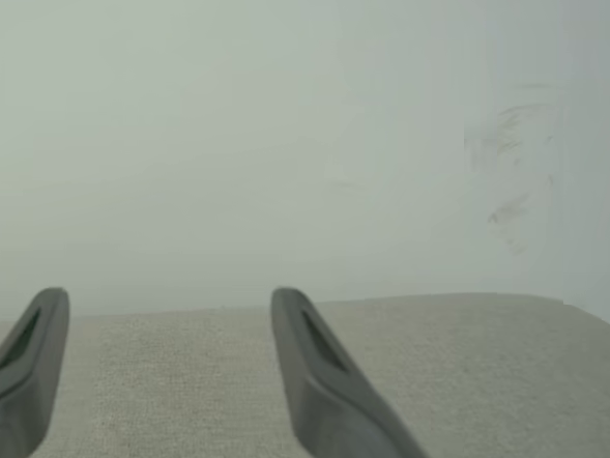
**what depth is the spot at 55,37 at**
About 529 millimeters

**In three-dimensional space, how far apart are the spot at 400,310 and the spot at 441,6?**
About 336 millimeters

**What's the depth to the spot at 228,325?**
About 449 millimeters

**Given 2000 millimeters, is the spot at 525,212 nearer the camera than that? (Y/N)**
Y

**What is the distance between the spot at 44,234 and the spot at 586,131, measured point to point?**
About 656 millimeters

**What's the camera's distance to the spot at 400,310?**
About 491 millimeters

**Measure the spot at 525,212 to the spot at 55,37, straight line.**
About 593 millimeters

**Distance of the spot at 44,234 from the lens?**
About 586 millimeters

